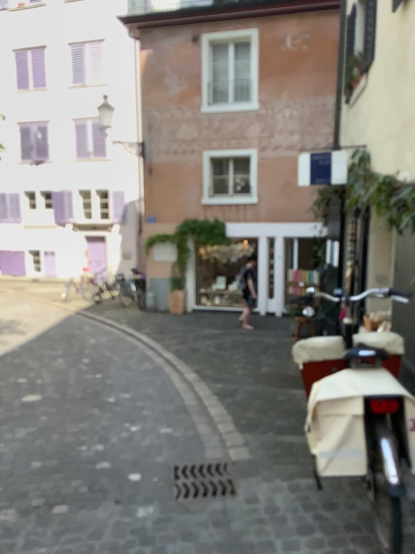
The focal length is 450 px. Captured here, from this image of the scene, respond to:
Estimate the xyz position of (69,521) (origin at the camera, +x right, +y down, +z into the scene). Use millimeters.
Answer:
(-737, 1302, 2387)

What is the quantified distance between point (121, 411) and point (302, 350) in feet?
6.62

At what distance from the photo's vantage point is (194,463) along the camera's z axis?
3.04 m

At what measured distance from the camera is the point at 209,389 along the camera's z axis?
4777 mm

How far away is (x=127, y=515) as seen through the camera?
244 cm

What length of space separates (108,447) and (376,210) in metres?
2.71

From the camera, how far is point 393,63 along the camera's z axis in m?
4.17

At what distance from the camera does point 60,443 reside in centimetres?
344

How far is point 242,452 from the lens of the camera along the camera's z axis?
316 centimetres

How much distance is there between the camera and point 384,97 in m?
4.41

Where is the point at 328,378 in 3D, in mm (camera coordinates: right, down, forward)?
(553, 475, 2074)

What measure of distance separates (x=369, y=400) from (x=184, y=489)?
1.40 metres

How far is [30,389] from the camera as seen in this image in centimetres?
493

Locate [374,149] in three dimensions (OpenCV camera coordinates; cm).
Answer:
(173, -132, 472)

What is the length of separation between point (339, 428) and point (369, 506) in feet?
2.63

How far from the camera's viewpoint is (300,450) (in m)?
3.11

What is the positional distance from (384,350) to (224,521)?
1.21 metres
